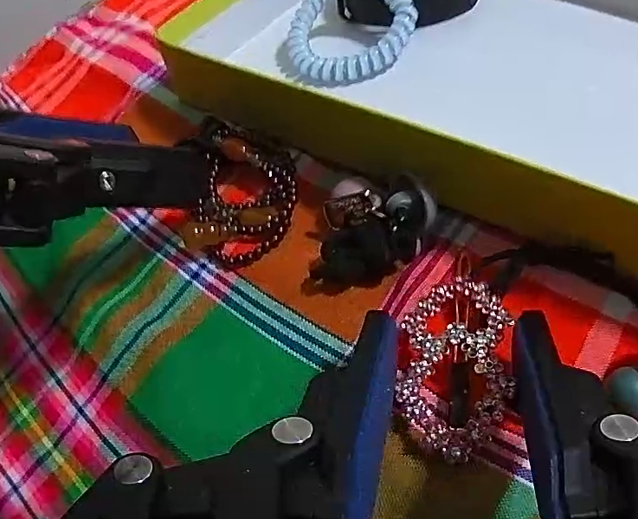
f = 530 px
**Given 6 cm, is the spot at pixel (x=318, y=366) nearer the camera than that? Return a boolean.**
False

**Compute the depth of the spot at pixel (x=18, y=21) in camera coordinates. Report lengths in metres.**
0.758 m.

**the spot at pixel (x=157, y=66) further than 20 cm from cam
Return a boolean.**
True

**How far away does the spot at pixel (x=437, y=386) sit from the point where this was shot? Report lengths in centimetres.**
12.8 cm.

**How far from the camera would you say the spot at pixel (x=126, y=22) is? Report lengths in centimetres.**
28.2 cm.

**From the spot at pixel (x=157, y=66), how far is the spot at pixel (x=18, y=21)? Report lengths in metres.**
0.753 m.

